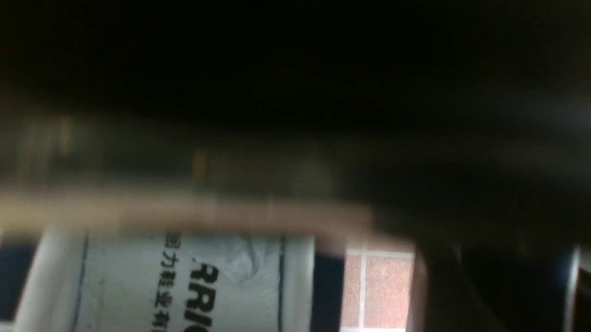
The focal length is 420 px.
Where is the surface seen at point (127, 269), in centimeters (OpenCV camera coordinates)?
(-5.2, 2.8, 12.4)

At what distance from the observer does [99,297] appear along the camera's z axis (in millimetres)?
122

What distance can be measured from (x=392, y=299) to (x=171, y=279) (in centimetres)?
12.5

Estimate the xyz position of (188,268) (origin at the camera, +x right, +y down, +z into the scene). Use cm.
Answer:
(-3.5, 2.8, 12.6)

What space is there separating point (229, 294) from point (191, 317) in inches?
0.49

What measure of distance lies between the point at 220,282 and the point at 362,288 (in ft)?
0.347

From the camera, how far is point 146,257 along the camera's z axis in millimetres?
125

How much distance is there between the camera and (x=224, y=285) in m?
0.126

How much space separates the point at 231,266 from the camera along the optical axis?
127 mm

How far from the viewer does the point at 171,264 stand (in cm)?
12.6

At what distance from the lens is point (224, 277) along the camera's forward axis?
0.126 m

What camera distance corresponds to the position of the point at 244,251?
0.419ft

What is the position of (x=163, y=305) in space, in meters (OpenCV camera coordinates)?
(-0.041, 0.039, 0.123)

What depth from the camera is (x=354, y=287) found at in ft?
0.695

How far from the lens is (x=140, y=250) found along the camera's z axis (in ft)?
0.412
